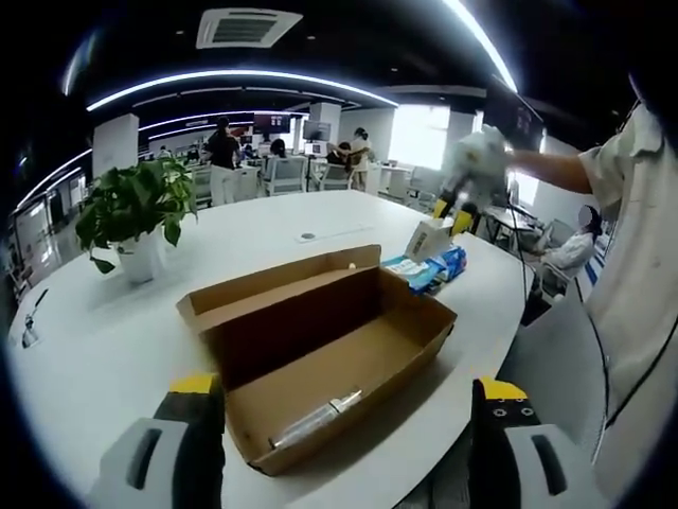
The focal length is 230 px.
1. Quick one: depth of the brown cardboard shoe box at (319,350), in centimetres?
31.4 cm
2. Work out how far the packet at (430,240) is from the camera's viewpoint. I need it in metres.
0.299 m
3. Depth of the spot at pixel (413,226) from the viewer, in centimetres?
86.9 cm
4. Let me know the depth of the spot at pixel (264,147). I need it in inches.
103.0 in
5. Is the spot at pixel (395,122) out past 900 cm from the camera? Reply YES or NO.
NO
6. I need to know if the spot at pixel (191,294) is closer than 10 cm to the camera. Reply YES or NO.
NO
